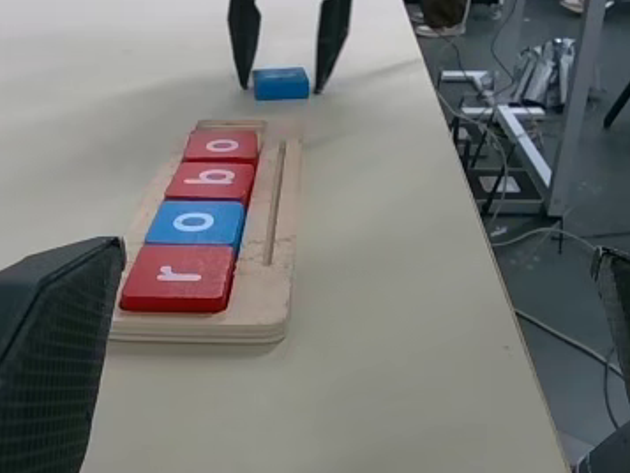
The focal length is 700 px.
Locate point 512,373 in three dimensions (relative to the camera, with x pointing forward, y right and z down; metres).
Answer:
(0.186, 0.053, 0.037)

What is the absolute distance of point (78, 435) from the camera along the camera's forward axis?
3.31 inches

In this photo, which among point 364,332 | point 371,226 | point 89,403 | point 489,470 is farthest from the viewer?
point 371,226

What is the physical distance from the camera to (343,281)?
22.2 cm

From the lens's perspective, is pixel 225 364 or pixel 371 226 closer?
pixel 225 364

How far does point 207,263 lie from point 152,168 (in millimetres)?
102

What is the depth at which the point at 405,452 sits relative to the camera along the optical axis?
0.16 meters

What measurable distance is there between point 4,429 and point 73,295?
0.02 m

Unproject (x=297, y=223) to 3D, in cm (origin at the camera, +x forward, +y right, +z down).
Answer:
(25.4, -0.7, -0.5)

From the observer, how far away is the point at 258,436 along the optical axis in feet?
0.54

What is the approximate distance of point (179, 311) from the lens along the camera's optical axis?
0.653 feet

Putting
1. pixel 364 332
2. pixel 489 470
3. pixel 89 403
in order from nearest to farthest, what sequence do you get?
pixel 89 403, pixel 489 470, pixel 364 332

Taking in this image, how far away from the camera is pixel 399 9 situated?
0.55 metres

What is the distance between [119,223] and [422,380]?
0.13 meters

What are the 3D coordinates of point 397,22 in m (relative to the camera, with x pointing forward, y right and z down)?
(0.514, 0.062, -0.160)

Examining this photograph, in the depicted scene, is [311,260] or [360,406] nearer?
[360,406]

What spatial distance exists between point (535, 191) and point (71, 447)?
1.67 metres

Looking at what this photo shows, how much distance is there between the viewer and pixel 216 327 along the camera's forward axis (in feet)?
0.63

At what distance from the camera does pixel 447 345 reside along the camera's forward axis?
196 mm

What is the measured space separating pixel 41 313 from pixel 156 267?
14.0 centimetres

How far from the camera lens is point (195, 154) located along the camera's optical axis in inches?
11.25
